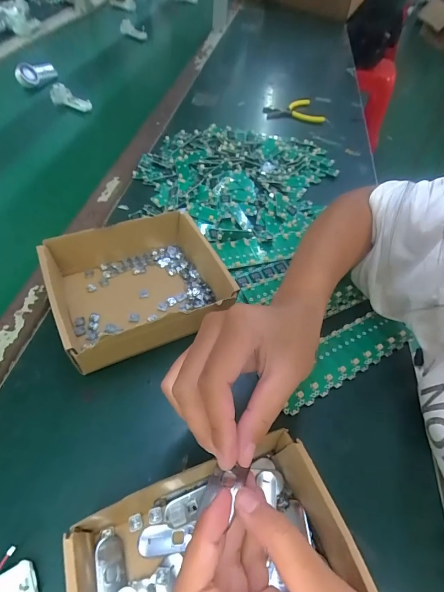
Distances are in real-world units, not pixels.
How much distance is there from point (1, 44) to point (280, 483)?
3.494 ft

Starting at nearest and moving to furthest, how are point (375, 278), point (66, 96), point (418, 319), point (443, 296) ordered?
point (443, 296)
point (418, 319)
point (375, 278)
point (66, 96)

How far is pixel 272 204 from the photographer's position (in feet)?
1.564

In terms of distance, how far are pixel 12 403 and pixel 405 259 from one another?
1.285 ft

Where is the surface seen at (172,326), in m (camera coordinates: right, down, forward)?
(-0.047, 0.029, 0.310)

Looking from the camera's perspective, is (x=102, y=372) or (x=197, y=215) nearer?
(x=102, y=372)

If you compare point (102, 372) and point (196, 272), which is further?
point (196, 272)

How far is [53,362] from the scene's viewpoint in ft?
1.060

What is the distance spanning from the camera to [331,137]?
2.163 ft

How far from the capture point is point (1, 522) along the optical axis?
0.796 ft

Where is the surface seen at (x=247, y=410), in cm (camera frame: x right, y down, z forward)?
(1.5, 6.6, 19.0)

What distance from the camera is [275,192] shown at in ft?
1.633

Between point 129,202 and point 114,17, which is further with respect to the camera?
point 114,17

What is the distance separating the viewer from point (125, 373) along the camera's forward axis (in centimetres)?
32.1

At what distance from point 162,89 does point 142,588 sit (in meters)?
1.225

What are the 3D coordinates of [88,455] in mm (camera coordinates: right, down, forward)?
(-112, 134, 278)

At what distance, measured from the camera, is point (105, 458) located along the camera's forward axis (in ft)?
0.914

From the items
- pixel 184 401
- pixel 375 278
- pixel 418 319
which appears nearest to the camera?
pixel 184 401

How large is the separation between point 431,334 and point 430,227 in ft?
0.334

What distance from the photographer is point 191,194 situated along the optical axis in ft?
1.564

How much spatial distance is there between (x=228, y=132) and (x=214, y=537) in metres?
0.603

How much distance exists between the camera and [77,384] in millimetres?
310

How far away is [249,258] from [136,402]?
8.49 inches
